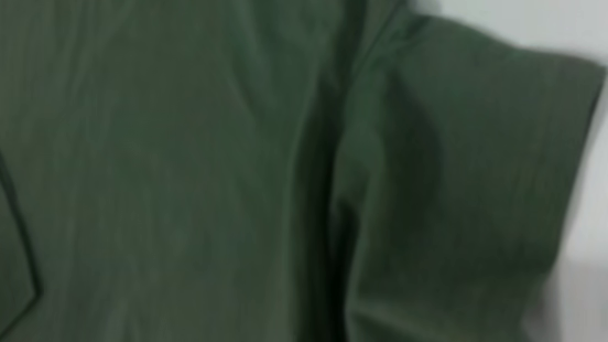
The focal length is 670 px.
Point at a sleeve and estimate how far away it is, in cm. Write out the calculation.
Location: (459, 150)
Edges: (331, 204), (561, 228)
Size in pixels = √((561 - 331)² + (228 - 204)²) = 231 px
Actual size ≈ 9.9 cm
Distance from the camera = focal length × actual size / size in pixels = 670 × 9.9 / 231 = 28.7 cm
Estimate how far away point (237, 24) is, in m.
0.373
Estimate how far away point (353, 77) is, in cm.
31.2
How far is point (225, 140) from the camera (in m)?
0.367
